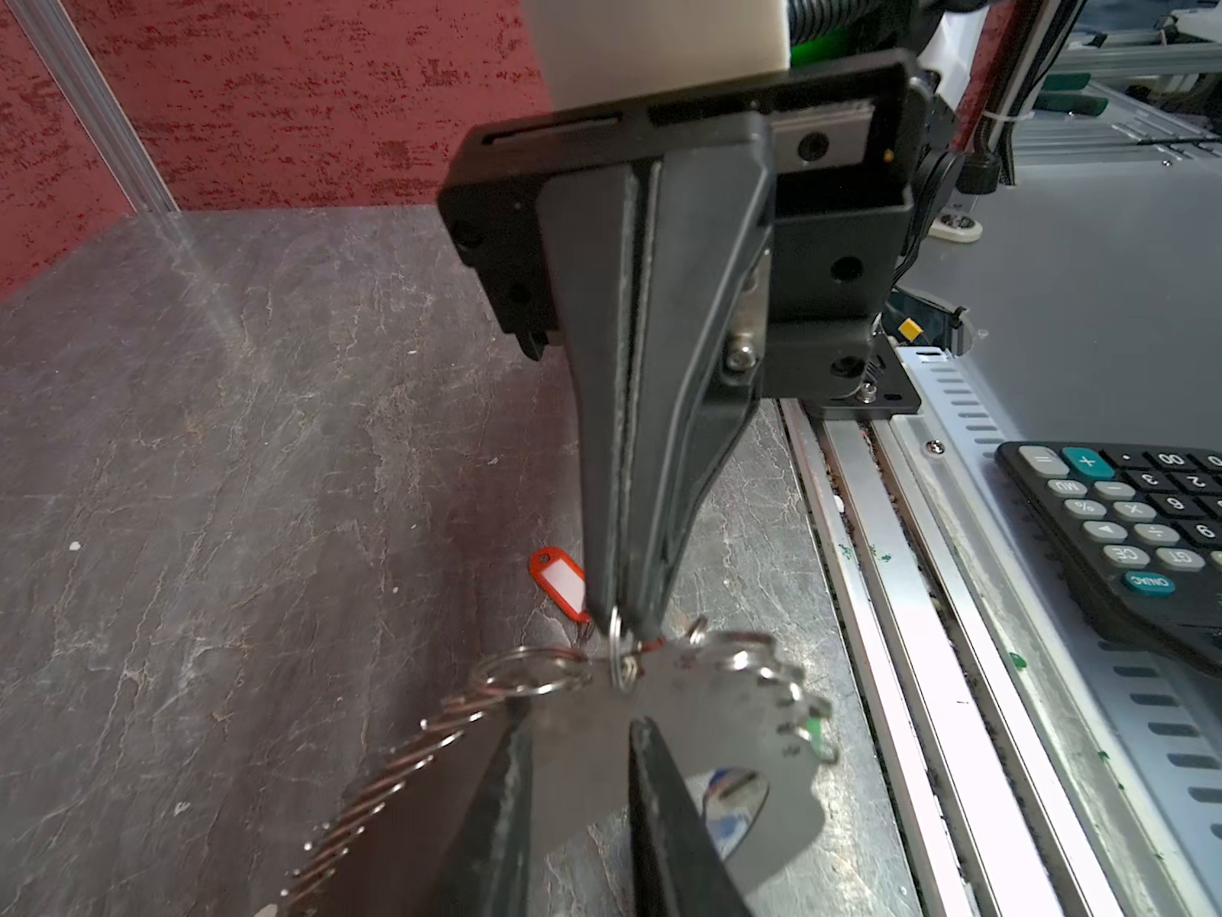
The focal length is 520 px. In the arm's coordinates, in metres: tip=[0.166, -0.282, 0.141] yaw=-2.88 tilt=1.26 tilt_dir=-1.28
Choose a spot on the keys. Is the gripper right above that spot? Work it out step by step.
Keys: at (560, 581)
Going straight down, the gripper lands at: (602, 881)
Offset right in the image ~ -0.017 m
Offset up in the image ~ 0.115 m
Image right, in the arm's axes = (cos(yaw), sin(yaw)) = (cos(-2.88), sin(-2.88)) = (-0.966, -0.259)
Image up, in the arm's axes = (-sin(yaw), cos(yaw)) = (0.259, -0.966)
Move = offset right * image right + offset up * image up = -0.017 * (-0.966, -0.259) + 0.115 * (0.259, -0.966) = (0.046, -0.107) m
Goal = tip + move = (0.166, -0.282) + (0.046, -0.107) = (0.212, -0.389) m
Length of the move = sqrt(0.046**2 + (-0.107)**2) = 0.116 m
Lined up (within 0.02 m)? 0.116 >= 0.02, so no
